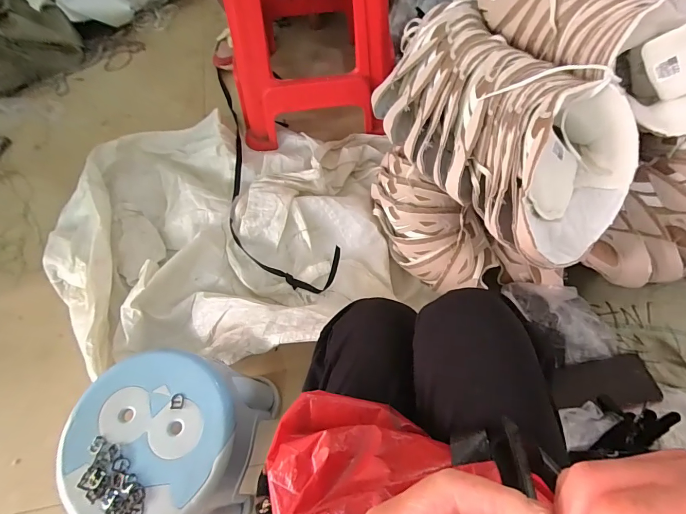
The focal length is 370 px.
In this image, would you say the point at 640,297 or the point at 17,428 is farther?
the point at 17,428

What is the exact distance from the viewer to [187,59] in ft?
3.71

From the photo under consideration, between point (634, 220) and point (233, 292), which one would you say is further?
point (233, 292)

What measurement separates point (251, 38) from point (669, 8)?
658 millimetres

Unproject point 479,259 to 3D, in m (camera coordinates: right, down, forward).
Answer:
(0.247, 0.005, 0.672)

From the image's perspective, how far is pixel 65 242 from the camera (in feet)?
2.59

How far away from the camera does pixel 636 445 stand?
515 mm

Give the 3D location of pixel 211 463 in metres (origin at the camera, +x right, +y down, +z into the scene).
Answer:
(-0.172, 0.269, 0.469)

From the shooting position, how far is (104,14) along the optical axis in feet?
3.63

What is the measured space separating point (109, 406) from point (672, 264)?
0.83 metres

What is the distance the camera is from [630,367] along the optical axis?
1.887 feet

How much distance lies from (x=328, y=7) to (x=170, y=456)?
1120 mm

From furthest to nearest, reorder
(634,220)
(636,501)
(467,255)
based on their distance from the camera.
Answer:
(467,255) → (634,220) → (636,501)

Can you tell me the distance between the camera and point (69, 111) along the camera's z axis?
1018 millimetres

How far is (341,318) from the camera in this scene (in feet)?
1.41

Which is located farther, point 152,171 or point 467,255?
point 152,171

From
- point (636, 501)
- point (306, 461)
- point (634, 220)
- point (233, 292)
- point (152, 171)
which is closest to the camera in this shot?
point (636, 501)

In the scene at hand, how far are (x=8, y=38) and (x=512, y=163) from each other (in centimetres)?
132.6

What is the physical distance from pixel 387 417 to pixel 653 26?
58.4cm

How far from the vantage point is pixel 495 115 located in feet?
1.76

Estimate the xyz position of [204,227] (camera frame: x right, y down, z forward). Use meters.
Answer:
(-0.299, -0.063, 0.786)

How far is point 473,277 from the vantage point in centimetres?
67.0

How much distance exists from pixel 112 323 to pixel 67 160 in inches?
18.55
